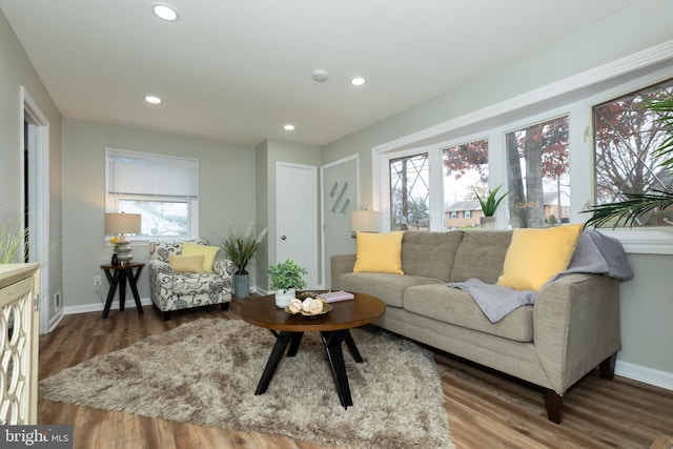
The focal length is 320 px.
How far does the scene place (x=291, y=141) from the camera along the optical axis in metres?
4.87

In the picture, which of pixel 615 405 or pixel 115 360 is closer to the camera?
pixel 615 405

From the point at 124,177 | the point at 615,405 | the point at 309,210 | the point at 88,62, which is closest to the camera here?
the point at 615,405

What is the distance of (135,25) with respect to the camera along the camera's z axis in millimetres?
2156

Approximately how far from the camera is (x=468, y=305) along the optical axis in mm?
2010

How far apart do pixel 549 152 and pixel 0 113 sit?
384cm

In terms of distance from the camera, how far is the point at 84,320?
3.55 metres

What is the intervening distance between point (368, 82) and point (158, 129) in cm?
296

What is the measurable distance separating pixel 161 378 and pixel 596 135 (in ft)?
11.1

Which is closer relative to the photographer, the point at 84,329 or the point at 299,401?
the point at 299,401

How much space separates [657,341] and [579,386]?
0.54 meters

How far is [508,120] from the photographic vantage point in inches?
111

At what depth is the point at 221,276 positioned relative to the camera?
12.8 ft

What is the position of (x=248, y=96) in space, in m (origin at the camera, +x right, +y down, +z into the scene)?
(-0.89, -1.30, 3.28)

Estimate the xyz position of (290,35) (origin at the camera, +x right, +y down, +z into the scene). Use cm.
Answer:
(-32, -133, 229)

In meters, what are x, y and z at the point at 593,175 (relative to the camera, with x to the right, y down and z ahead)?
(1.81, -0.35, 2.29)

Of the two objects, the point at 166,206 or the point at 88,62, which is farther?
the point at 166,206

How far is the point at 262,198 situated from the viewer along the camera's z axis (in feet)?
16.0

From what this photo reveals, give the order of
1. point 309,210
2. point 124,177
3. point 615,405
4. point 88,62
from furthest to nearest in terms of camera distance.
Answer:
1. point 309,210
2. point 124,177
3. point 88,62
4. point 615,405

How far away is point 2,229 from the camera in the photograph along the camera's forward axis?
2059 millimetres

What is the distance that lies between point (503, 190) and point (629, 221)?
92 cm

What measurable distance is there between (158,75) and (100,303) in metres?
2.91

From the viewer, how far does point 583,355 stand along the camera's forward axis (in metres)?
1.73
